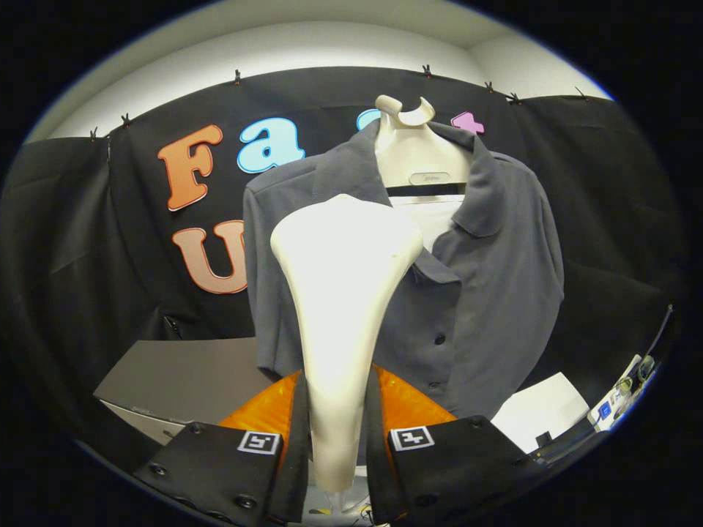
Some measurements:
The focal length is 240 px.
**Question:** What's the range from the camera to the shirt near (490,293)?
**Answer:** Approx. 26.1 centimetres.

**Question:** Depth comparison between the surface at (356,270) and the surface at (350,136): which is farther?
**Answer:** The surface at (350,136).

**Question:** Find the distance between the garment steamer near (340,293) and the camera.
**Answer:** Approx. 12.1 centimetres.

